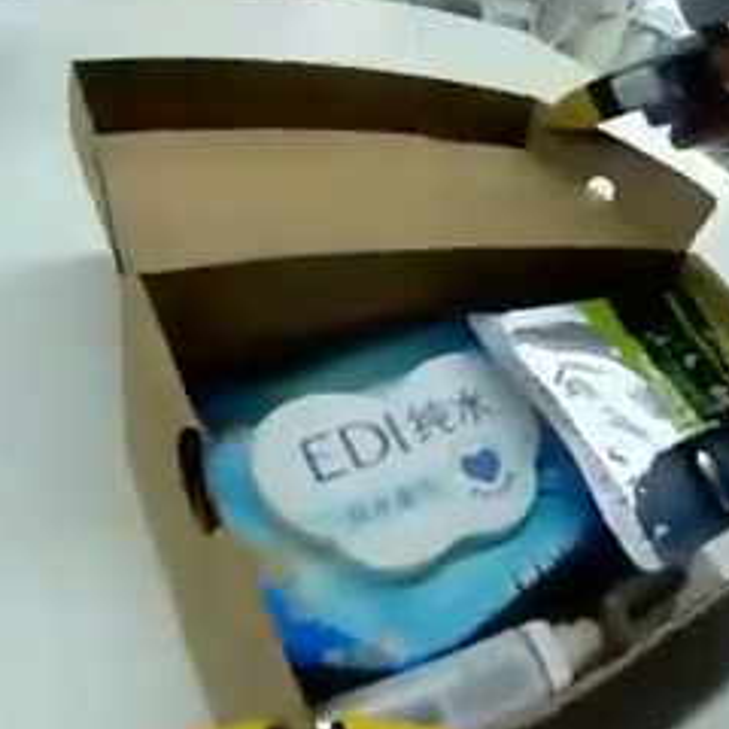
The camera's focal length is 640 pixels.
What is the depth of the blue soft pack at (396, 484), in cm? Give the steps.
True span ~ 11.5 cm
Opposite edges: (337, 356), (468, 640)
Span in the image = sqrt((468 - 337)**2 + (640 - 356)**2) = 313 px
Depth = focal length * true span / span in the image = 640 * 11.5 / 313 = 23.5 cm
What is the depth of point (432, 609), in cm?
20.6
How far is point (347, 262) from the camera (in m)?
0.219
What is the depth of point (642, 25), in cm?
349.2
